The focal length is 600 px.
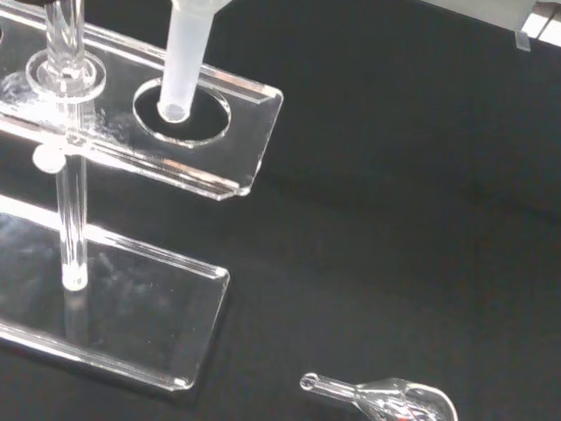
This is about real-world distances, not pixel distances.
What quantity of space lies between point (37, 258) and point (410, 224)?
0.310m

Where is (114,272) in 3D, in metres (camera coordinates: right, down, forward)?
(-0.120, 0.045, 0.432)

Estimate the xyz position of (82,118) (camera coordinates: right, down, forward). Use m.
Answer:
(-0.085, -0.040, 0.258)

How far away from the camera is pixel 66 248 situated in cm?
38.2

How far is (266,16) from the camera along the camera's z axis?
696 mm

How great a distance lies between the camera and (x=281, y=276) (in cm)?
46.8

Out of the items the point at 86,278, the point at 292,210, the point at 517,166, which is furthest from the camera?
the point at 517,166

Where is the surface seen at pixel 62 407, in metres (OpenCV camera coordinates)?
(-0.132, 0.120, 0.366)

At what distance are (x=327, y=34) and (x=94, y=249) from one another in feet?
1.313

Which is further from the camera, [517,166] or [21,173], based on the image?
[517,166]

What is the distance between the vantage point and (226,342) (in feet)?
1.377

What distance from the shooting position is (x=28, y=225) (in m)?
0.439

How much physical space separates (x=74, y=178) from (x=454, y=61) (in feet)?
1.785

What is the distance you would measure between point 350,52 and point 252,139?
17.94 inches

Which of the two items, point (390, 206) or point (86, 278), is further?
point (390, 206)

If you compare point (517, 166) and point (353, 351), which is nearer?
point (353, 351)

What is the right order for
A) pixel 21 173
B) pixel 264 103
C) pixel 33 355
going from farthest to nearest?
pixel 21 173
pixel 33 355
pixel 264 103

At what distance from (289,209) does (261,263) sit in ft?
0.214

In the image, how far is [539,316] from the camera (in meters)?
0.507

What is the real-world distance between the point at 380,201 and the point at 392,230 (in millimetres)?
33

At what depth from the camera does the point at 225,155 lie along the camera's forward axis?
0.861 feet

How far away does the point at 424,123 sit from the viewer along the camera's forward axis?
25.15 inches

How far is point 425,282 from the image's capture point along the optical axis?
50.0cm
